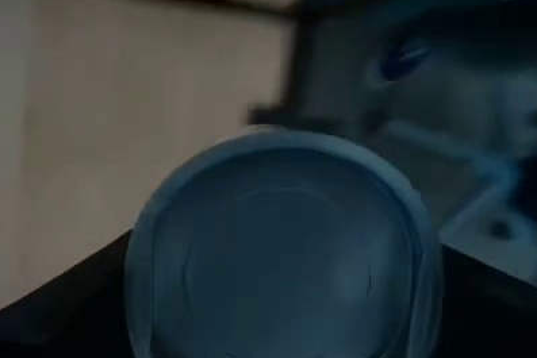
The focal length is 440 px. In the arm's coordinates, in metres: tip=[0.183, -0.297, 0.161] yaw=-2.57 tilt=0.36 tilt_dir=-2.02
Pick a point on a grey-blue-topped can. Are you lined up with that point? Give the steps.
Grey-blue-topped can: pixel (276, 266)
Spot straight below the gripper: (280, 253)
Offset right in the picture ≈ -0.009 m
Offset up in the picture ≈ 0.005 m, ignoring height (the point only appears below the landing spot because of the viewpoint)
Picture right, in the arm's axes = (cos(yaw), sin(yaw)) = (cos(-2.57), sin(-2.57)) = (-0.841, -0.541)
Picture up, in the arm's axes = (-sin(yaw), cos(yaw)) = (0.541, -0.841)
Move = offset right × picture right + offset up × picture up = -0.009 × (-0.841, -0.541) + 0.005 × (0.541, -0.841) = (0.010, 0.001) m
Target = tip + move = (0.183, -0.297) + (0.010, 0.001) = (0.193, -0.296) m
Distance to move = √(0.010² + 0.001²) = 0.010 m
Lined up (within 0.02 m)? 0.010 < 0.02, so yes
